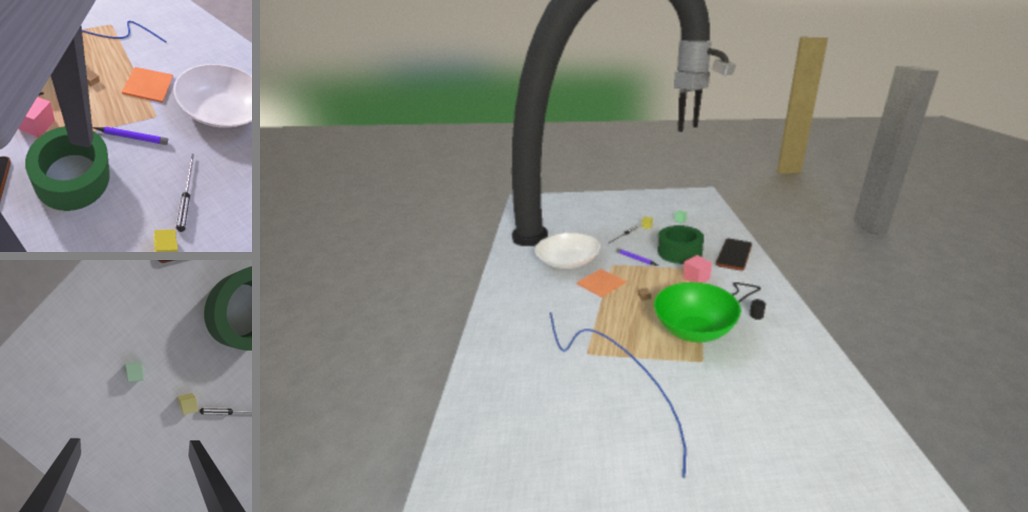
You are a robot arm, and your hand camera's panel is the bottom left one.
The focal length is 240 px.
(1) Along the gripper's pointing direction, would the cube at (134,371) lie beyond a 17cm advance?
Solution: yes
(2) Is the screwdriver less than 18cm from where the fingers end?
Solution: no
